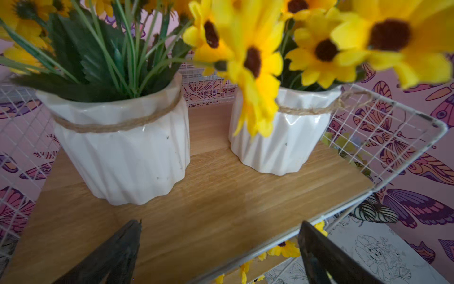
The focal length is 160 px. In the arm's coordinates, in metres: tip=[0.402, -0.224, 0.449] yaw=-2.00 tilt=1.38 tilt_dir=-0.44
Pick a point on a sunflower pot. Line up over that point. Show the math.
Sunflower pot: at (131, 162)
Spot straight below the gripper: (217, 244)
Error right in the picture: about -0.057 m
Error up in the picture: about 0.026 m
Picture right, in the arm's axes = (cos(yaw), sin(yaw)) = (cos(-2.00), sin(-2.00)) = (-0.416, -0.909)
Picture up, in the arm's axes = (-sin(yaw), cos(yaw)) = (0.909, -0.416)
Move = error right * picture right + error up * picture up = -0.057 * (-0.416, -0.909) + 0.026 * (0.909, -0.416) = (0.047, 0.041) m
New position = tip + move = (0.402, -0.224) + (0.047, 0.041) = (0.449, -0.183) m
Length of the move = sqrt(0.047^2 + 0.041^2) = 0.062 m
Already lined up (within 0.02 m)? 0.062 >= 0.02, so no
